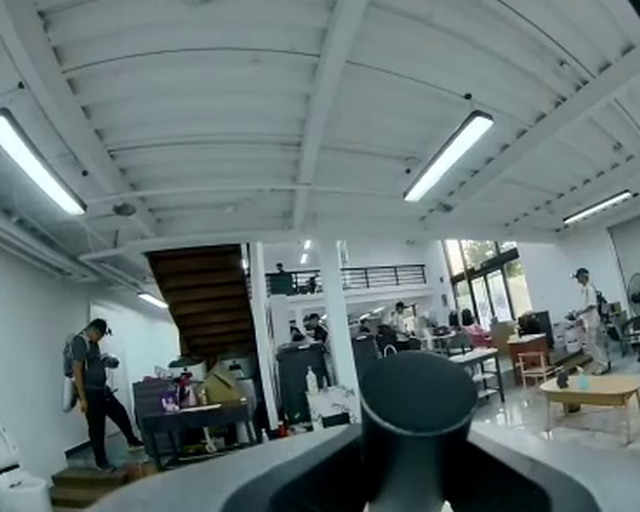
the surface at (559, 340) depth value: 3.76 m
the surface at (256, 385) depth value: 3.38 m
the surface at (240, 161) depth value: 2.37 m
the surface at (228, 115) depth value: 1.89 m
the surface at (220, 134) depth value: 2.05 m
